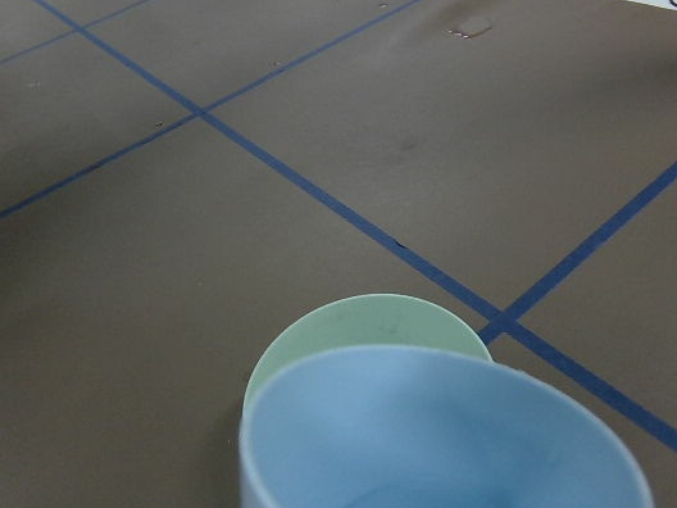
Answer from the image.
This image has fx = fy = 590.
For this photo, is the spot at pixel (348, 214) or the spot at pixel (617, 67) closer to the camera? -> The spot at pixel (348, 214)
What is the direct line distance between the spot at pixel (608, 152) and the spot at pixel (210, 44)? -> Approximately 50.6 centimetres
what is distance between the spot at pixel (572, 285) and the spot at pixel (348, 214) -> Approximately 16.9 centimetres
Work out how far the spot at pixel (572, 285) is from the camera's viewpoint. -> Approximately 35.4 centimetres
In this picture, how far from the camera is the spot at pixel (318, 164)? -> Approximately 50.2 centimetres
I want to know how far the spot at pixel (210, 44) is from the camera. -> Approximately 74.0 centimetres
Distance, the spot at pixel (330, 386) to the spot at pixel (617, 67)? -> Approximately 47.2 centimetres
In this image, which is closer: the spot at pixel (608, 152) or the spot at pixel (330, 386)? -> The spot at pixel (330, 386)
